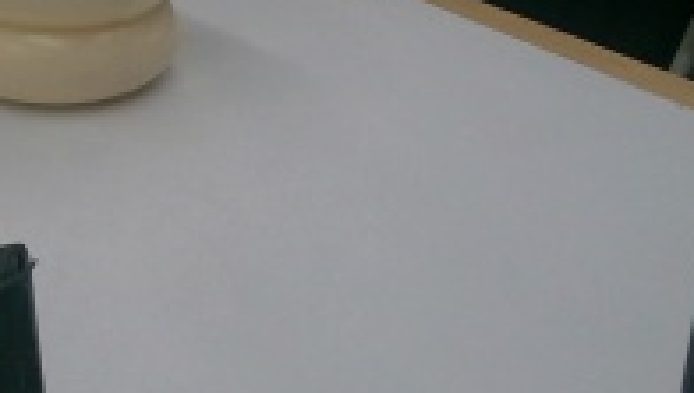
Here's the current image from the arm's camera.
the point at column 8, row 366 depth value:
8.1 cm
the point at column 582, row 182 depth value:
32.7 cm
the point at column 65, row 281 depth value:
22.0 cm
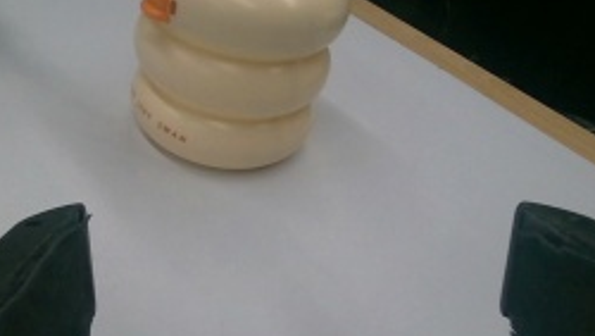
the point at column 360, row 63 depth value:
42.8 cm
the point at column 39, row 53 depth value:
31.8 cm
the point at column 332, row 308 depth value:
22.6 cm
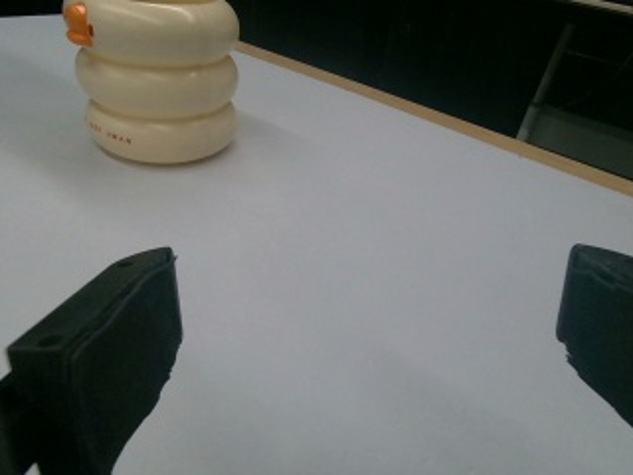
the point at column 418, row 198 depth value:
30.9 cm
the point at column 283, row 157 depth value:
33.2 cm
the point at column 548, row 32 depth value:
140.2 cm
